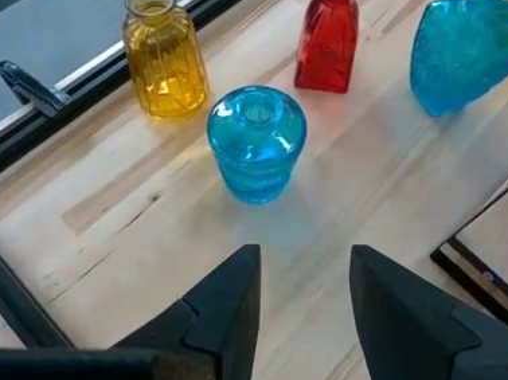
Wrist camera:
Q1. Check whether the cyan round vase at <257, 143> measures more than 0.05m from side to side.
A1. yes

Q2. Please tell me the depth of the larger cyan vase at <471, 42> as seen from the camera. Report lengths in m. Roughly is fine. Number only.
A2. 0.33

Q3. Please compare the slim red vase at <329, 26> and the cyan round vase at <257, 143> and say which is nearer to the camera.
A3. cyan round vase

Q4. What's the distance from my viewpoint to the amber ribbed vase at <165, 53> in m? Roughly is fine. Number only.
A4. 0.33

